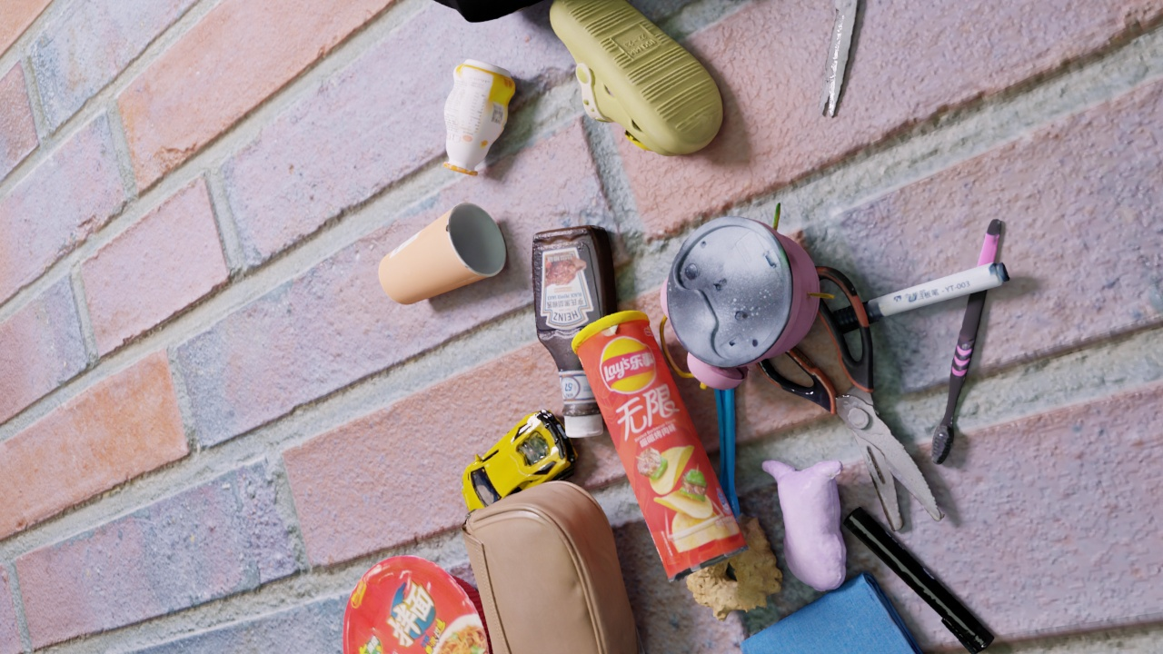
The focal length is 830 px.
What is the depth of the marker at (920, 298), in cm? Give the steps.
Opposite edges: (836, 322), (1006, 270)
Physical size across the view ≈ 13.5 cm
Size in the image = sqrt((1006 - 836)^2 + (322 - 270)^2) = 178 px
Depth = focal length * physical size / size in the image = 830 * 13.5 / 178 = 62.9 cm
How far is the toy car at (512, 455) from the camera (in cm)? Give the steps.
Opposite edges: (462, 488), (573, 446)
Physical size across the view ≈ 11.8 cm
Size in the image = sqrt((573 - 462)^2 + (488 - 446)^2) = 119 px
Depth = focal length * physical size / size in the image = 830 * 11.8 / 119 = 82.3 cm
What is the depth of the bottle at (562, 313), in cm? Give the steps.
Opposite edges: (570, 226), (585, 437)
Physical size across the view ≈ 19.9 cm
Size in the image = sqrt((585 - 570)^2 + (437 - 226)^2) = 212 px
Depth = focal length * physical size / size in the image = 830 * 19.9 / 212 = 77.9 cm
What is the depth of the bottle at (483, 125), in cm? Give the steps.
Opposite edges: (489, 64), (458, 172)
Physical size across the view ≈ 11.2 cm
Size in the image = sqrt((489 - 458)^2 + (172 - 64)^2) = 112 px
Depth = focal length * physical size / size in the image = 830 * 11.2 / 112 = 83.0 cm
